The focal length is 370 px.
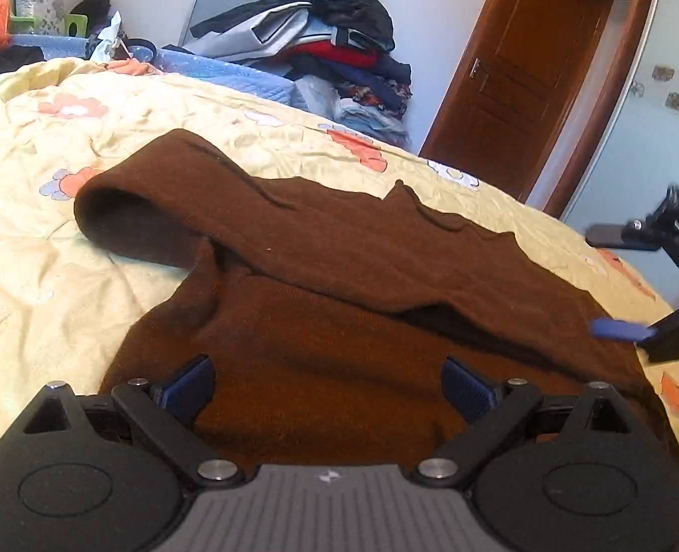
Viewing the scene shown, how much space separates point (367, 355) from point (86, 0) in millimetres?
2966

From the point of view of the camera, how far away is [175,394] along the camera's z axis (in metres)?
0.098

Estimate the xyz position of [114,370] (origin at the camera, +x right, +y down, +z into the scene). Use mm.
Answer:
(-84, 36, 121)

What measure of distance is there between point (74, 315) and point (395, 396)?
0.149m

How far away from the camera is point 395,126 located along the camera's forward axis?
6.292 feet

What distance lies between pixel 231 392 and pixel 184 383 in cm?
3.5

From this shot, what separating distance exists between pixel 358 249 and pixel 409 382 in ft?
0.372

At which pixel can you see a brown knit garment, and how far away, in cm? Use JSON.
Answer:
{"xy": [314, 287], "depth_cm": 20.2}

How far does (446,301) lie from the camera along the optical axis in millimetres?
235

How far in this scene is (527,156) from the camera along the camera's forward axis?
2.324 metres

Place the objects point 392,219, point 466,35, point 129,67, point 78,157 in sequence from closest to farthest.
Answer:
point 78,157 → point 392,219 → point 129,67 → point 466,35

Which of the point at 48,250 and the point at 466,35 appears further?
the point at 466,35

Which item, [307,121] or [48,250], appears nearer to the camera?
[48,250]

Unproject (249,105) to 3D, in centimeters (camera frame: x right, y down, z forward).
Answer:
(-13.6, -25.9, 52.1)

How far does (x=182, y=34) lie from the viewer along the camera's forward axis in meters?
1.929

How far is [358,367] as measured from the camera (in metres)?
0.169

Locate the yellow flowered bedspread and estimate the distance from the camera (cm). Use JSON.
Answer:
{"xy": [8, 247], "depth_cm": 14.1}

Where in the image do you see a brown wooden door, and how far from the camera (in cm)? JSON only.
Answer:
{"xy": [524, 71], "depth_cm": 199.9}

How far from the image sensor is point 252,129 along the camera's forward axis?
0.415 m

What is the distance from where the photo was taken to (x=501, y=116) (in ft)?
7.156
